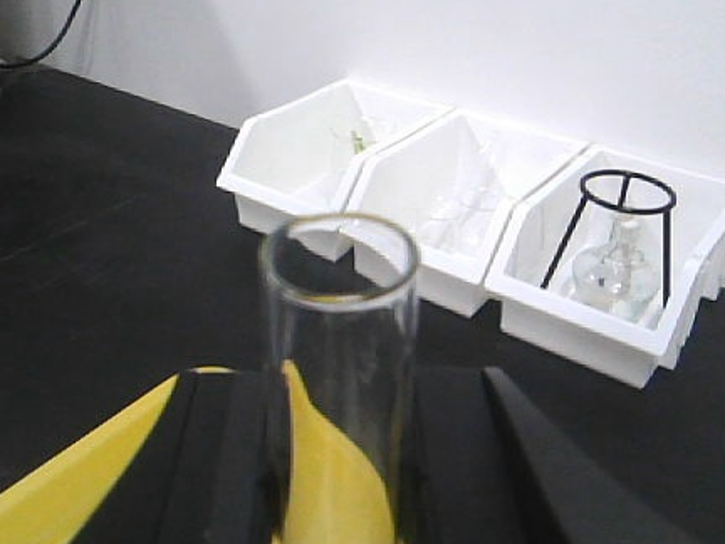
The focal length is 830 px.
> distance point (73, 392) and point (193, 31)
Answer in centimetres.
62.3 cm
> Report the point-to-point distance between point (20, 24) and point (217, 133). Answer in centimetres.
45.5 cm
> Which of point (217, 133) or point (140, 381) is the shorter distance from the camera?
Point (140, 381)
